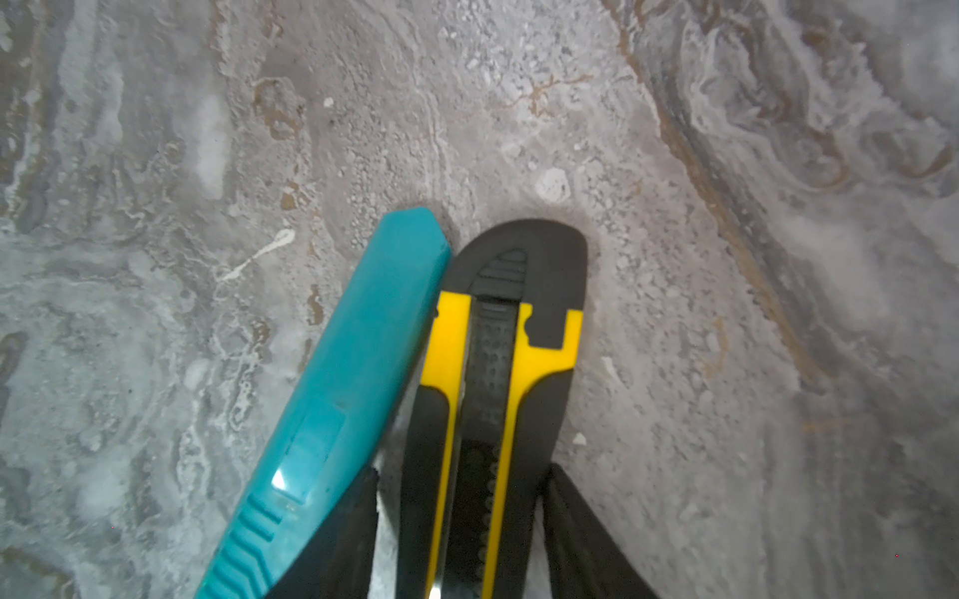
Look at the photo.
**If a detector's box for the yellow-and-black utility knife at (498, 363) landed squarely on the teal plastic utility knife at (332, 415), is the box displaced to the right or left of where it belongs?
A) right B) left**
B

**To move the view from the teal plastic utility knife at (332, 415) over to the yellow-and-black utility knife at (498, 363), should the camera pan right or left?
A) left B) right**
B

